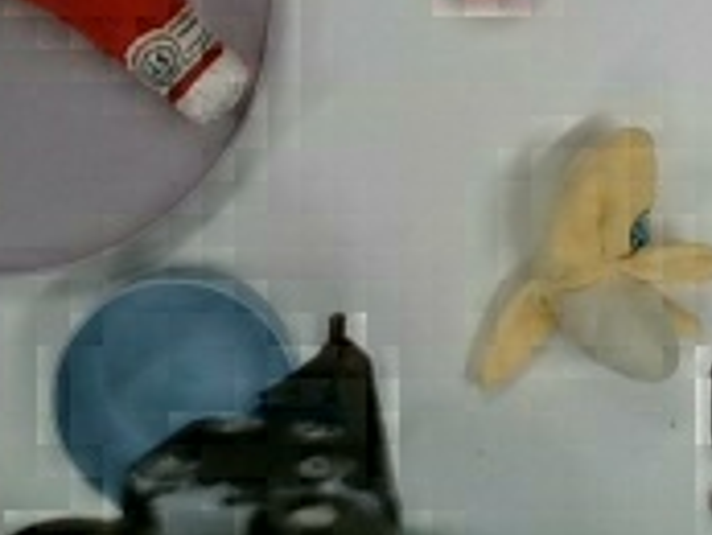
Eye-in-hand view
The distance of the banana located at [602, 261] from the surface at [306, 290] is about 13 centimetres.
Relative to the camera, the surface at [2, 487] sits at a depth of 57 centimetres.
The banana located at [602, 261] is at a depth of 57 centimetres.
